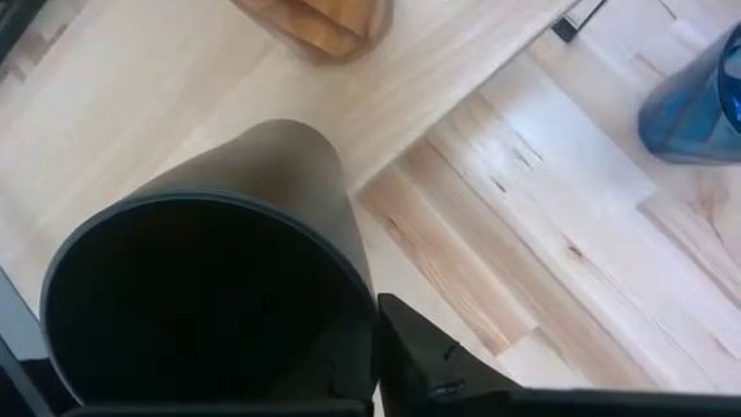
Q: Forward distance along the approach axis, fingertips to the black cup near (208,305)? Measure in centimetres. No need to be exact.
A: approx. 3 cm
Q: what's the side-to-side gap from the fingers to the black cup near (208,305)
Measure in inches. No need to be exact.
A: left 2 in
